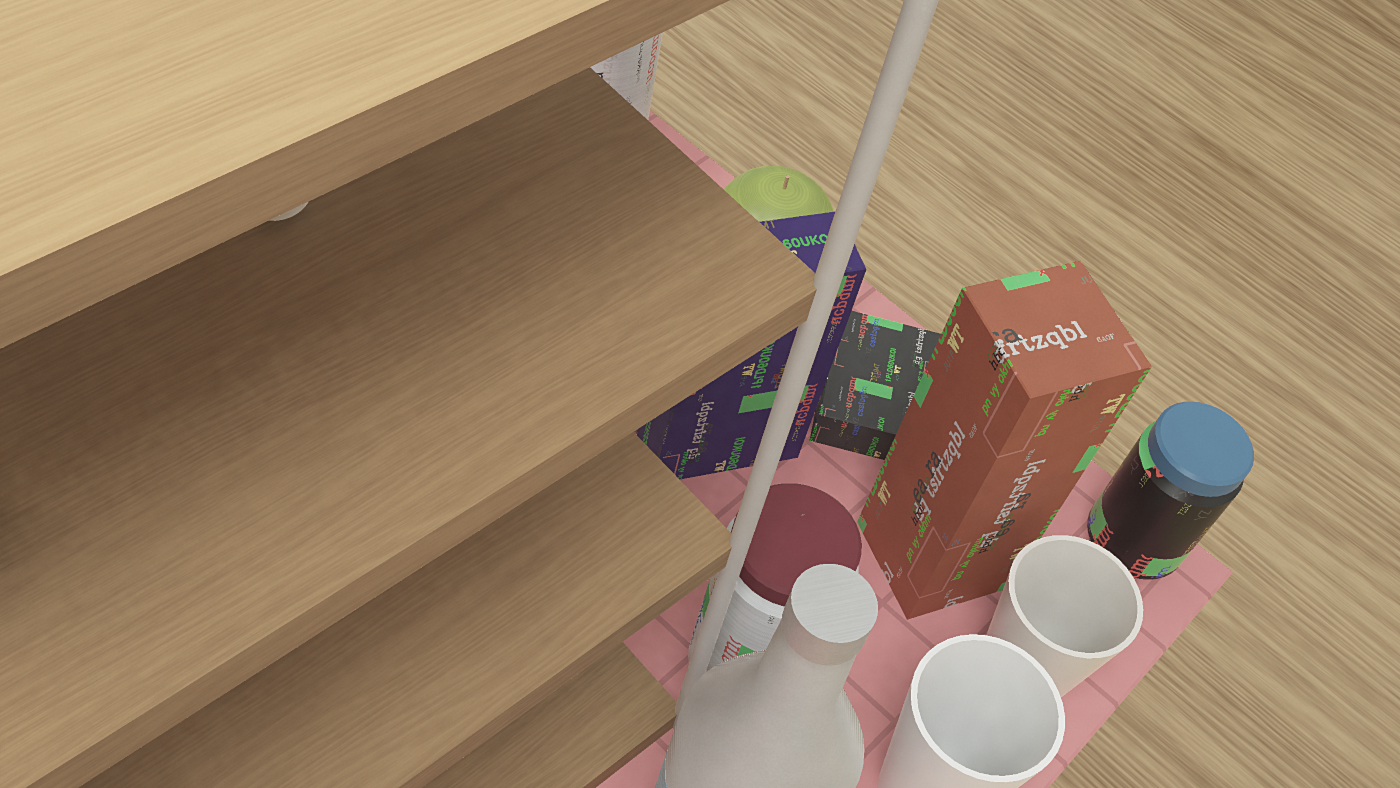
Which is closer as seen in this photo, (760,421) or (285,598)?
(285,598)

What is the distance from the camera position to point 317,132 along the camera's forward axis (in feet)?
0.918

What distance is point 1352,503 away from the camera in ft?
6.185

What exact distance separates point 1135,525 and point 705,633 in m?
0.290

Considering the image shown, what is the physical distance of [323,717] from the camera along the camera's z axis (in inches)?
22.59

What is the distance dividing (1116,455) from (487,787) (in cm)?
129.5

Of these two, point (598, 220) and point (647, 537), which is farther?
point (647, 537)

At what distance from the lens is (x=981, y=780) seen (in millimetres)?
688

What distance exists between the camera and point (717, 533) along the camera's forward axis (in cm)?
64.8

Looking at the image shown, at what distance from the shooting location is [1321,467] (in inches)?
75.29

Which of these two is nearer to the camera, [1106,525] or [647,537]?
[647,537]

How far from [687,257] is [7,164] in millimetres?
270

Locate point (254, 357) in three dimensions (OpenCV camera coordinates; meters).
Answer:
(-0.135, -0.011, 0.457)

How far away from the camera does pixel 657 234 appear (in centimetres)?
51.1

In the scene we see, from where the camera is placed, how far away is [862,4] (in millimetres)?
2320

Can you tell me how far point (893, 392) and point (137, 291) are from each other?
537 millimetres

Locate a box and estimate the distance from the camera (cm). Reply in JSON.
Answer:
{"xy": [871, 384], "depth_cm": 91.6}

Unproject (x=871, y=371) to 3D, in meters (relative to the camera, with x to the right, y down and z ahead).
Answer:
(0.105, -0.014, 0.922)

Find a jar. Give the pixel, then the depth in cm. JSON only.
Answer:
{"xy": [1171, 488], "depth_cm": 82.6}
